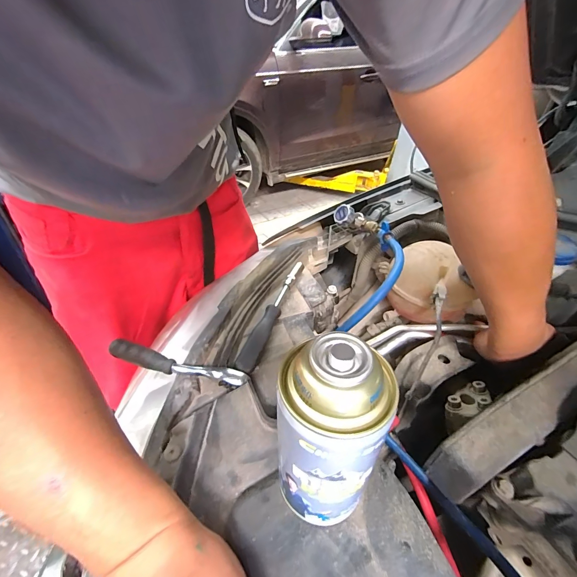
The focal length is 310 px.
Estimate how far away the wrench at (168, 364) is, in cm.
32.2
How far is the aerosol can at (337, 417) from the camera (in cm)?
18.8
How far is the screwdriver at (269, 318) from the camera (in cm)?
39.8
